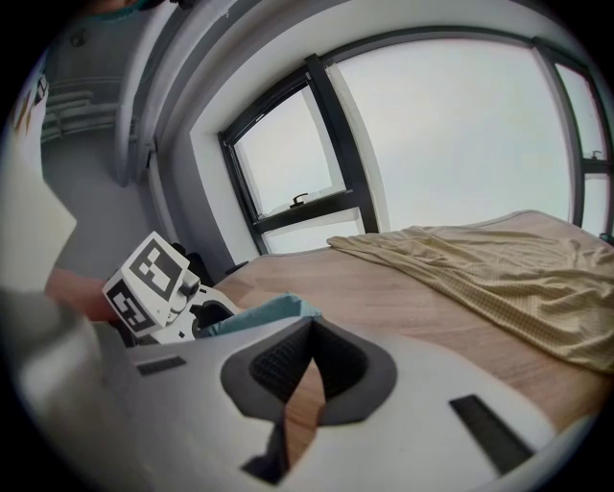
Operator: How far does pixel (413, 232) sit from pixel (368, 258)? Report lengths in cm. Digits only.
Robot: 20.6
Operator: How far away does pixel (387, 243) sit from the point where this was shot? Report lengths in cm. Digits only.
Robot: 41.2
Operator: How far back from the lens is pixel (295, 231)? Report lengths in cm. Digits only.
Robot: 109.5
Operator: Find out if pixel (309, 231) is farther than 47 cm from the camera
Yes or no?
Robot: Yes.
